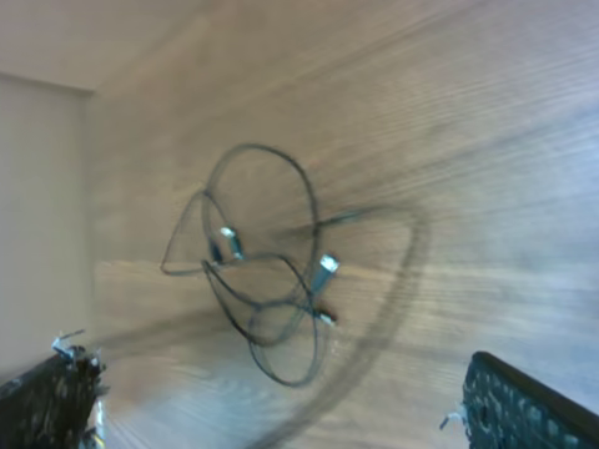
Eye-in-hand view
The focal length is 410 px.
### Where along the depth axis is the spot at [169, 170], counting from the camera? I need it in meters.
0.664 m

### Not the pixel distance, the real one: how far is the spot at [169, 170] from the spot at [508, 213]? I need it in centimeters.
52.1 cm

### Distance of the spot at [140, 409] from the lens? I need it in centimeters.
76.7 cm

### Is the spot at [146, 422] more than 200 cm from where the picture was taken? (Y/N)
N

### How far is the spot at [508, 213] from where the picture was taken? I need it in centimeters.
31.2 cm

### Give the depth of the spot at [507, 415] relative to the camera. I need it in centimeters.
7.8 cm

